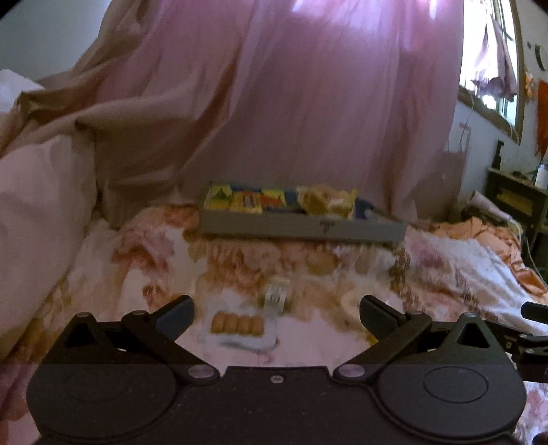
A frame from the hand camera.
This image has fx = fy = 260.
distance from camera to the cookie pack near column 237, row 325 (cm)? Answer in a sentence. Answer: The range from the camera to the cookie pack near column 237, row 325 is 29.1 cm.
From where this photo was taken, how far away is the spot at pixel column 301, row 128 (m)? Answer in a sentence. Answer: The distance between the lens and the spot at pixel column 301, row 128 is 0.597 m.
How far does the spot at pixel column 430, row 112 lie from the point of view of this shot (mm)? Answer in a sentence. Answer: The depth of the spot at pixel column 430, row 112 is 630 mm.
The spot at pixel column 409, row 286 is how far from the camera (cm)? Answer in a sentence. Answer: The spot at pixel column 409, row 286 sits 42.7 cm from the camera.
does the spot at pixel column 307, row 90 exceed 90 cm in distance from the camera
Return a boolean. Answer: False
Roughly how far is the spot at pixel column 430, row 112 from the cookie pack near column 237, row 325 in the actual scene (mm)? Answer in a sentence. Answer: Measured point to point, the spot at pixel column 430, row 112 and the cookie pack near column 237, row 325 are 801 mm apart.
